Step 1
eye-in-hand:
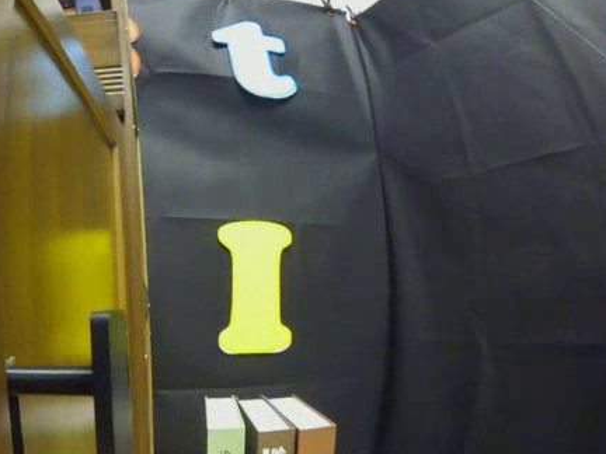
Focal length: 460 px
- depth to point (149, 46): 997 mm
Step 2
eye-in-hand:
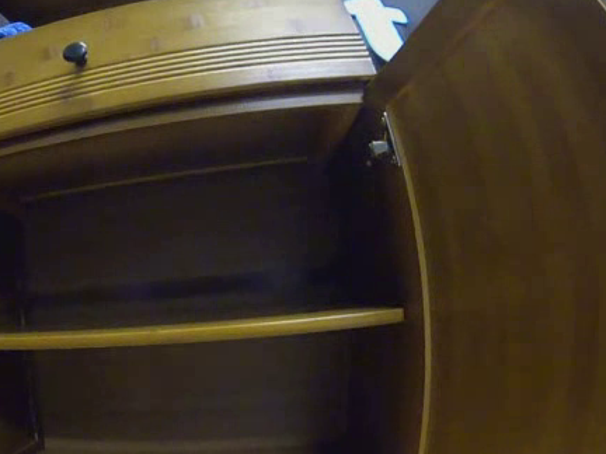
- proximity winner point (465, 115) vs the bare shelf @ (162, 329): point (465, 115)
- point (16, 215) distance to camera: 619 mm
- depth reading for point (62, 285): 636 mm
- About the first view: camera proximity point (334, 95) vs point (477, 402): point (477, 402)
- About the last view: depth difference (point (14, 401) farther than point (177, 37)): 156 mm
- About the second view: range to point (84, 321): 632 mm
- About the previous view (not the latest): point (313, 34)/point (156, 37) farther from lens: point (313, 34)
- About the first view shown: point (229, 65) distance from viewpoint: 1067 mm
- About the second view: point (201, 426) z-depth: 675 mm
